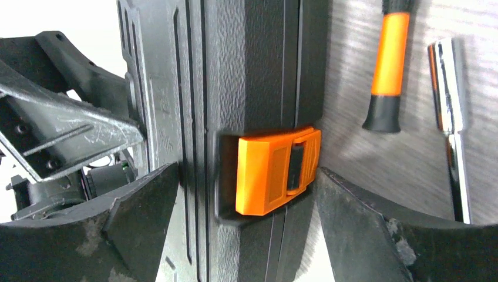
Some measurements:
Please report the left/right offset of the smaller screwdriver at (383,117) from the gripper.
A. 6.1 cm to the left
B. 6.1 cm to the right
B
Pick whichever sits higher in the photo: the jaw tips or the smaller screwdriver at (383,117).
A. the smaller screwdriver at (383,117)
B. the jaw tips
A
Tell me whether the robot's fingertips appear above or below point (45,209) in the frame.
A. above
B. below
A
